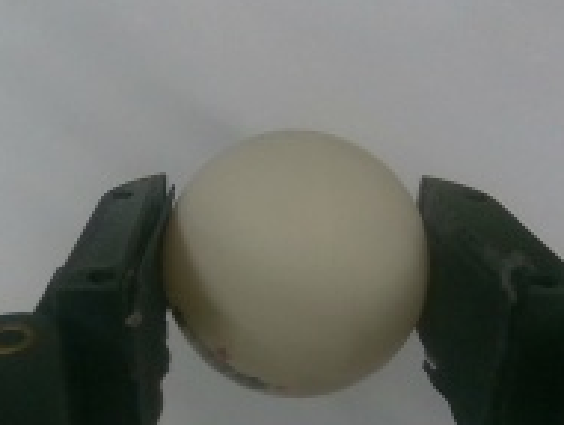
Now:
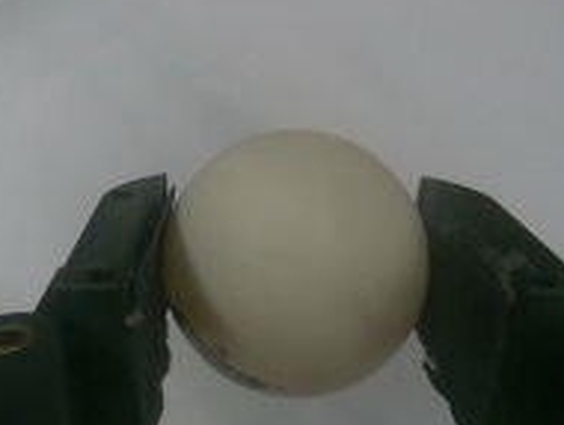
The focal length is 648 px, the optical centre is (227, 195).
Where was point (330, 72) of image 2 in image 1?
out of view
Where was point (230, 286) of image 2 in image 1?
moved
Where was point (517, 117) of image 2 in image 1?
out of view
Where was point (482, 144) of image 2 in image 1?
out of view
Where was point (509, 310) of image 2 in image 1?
on the gripper
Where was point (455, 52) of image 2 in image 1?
out of view
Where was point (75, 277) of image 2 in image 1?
on the gripper
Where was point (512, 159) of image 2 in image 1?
out of view
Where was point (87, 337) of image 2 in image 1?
on the gripper
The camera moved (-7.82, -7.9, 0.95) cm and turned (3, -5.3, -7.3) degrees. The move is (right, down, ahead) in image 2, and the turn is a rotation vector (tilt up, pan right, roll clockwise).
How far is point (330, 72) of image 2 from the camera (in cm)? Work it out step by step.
Same point in image 1: out of view, so can't triangulate
Depth by eye ≈ 27.3 cm
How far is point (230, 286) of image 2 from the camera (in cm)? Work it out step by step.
Same point in image 1: it moved, so can't triangulate
Depth by eye ≈ 8.6 cm
